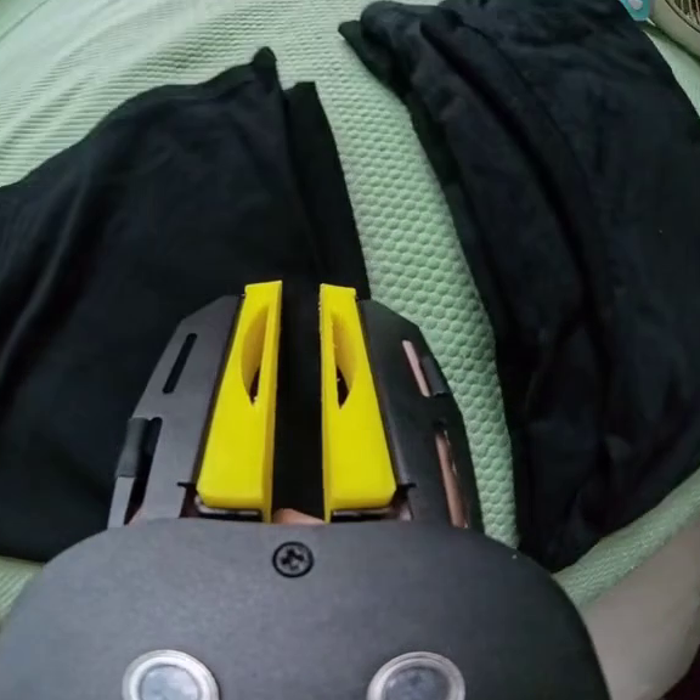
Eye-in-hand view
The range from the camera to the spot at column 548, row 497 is 16.0 cm.
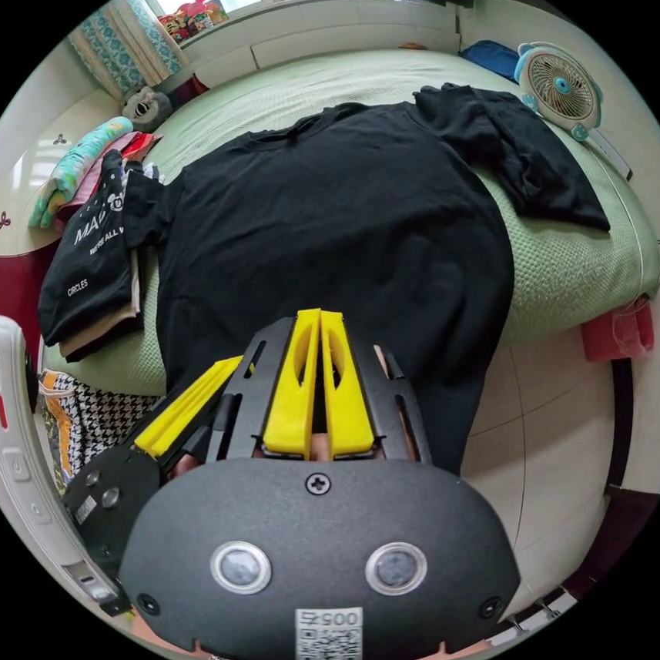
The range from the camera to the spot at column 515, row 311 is 21.0 cm.
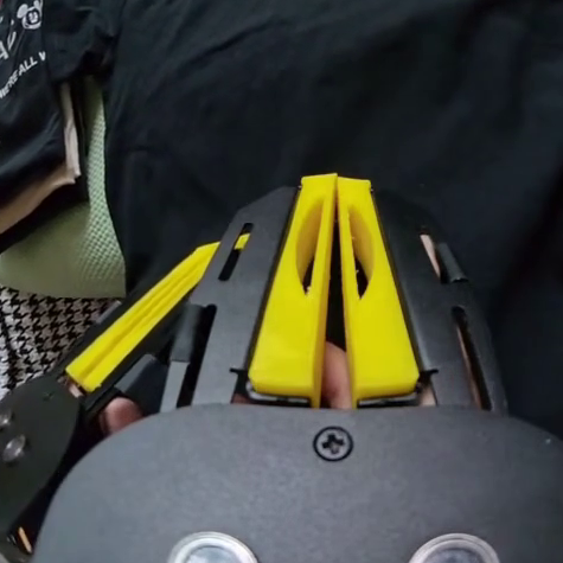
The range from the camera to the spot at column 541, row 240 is 14.8 cm.
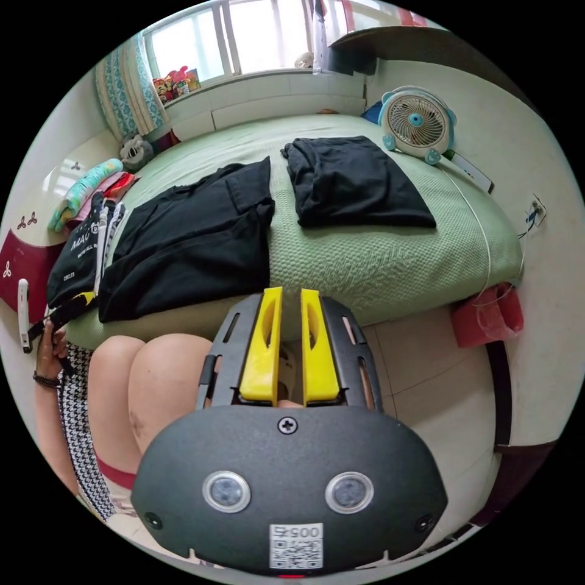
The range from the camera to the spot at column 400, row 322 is 72.7 cm.
